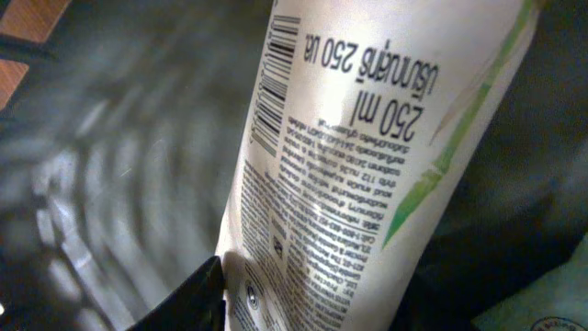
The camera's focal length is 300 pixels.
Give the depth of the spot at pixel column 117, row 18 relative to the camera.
Somewhere near 10.6 cm.
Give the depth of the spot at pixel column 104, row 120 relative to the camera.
Somewhere near 12.6 cm.
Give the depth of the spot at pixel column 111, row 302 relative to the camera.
Somewhere near 14.3 cm.
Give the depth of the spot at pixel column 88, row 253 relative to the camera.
Somewhere near 14.2 cm.
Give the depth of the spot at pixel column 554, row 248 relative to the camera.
Somewhere near 8.2 cm.
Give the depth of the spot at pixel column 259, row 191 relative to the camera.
Somewhere near 7.4 cm.
